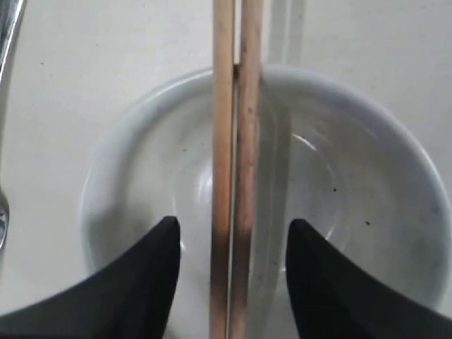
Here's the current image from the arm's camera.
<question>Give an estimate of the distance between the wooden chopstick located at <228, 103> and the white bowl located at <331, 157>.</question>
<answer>Around 0.073 metres.</answer>
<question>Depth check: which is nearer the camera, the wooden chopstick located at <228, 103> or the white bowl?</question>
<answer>The wooden chopstick is nearer the lens.</answer>
